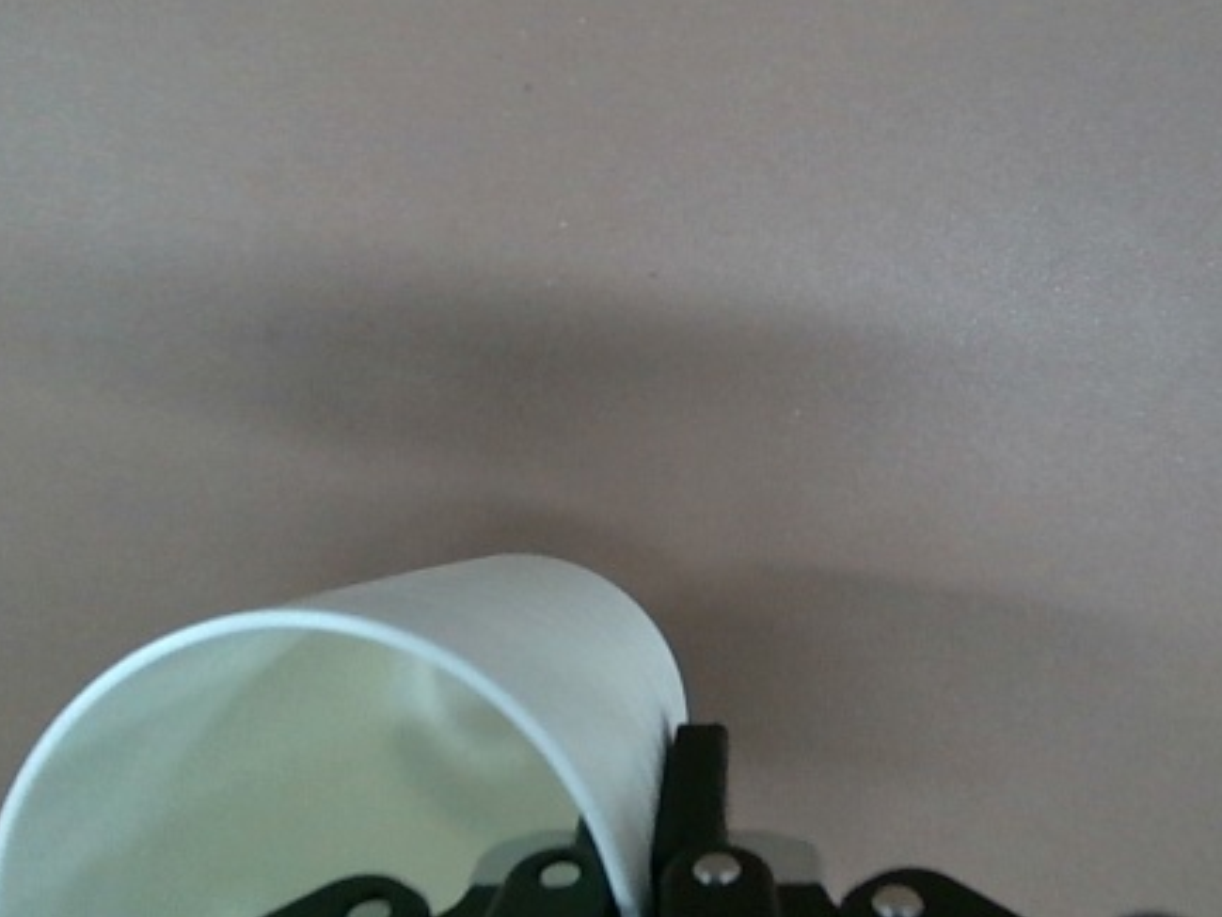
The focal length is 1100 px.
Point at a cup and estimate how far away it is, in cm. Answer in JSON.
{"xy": [404, 723], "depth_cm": 19.7}
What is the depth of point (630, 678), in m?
0.16
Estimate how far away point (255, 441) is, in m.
0.24
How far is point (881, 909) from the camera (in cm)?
10.8
